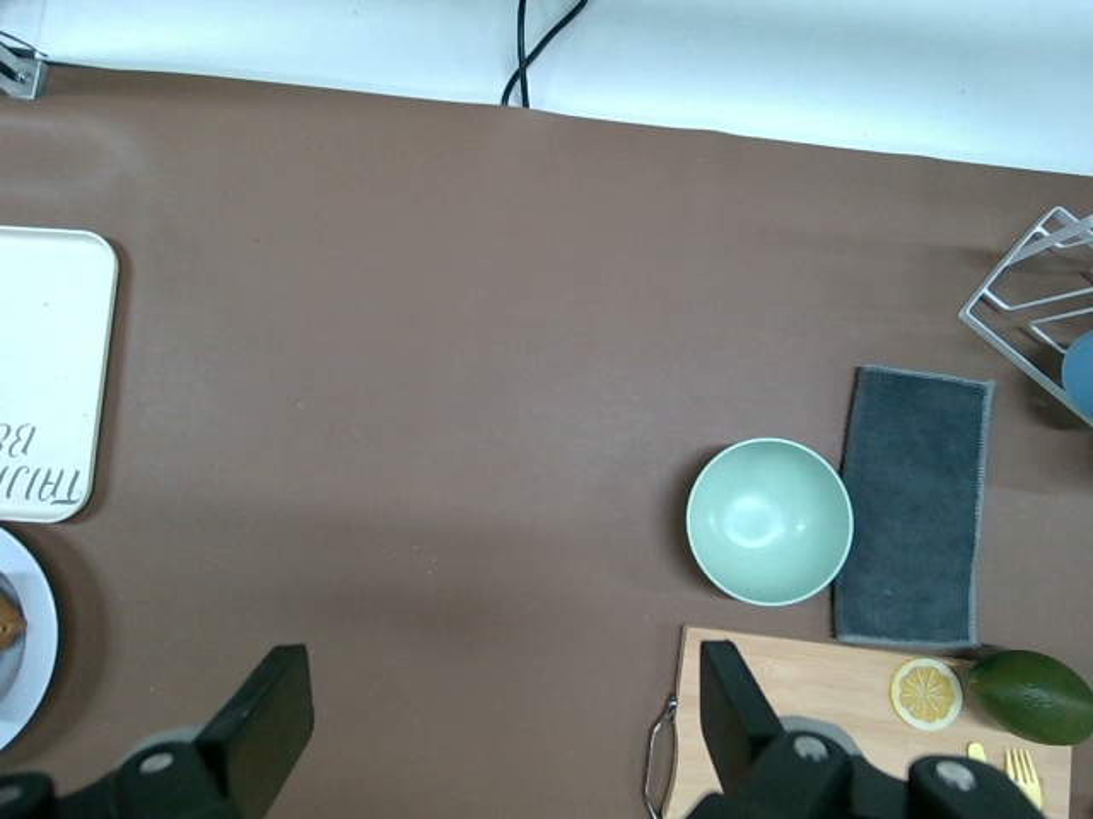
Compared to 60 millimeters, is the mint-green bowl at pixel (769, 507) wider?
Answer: Yes
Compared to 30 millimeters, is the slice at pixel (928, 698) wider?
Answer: Yes
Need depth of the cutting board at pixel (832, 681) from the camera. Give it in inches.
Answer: 21.7 inches
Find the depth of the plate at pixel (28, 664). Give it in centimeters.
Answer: 54.5 centimeters
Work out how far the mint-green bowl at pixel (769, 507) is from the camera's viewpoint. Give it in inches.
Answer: 22.3 inches
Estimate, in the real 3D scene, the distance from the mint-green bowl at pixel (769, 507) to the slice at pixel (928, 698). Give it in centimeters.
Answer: 20.3 centimeters
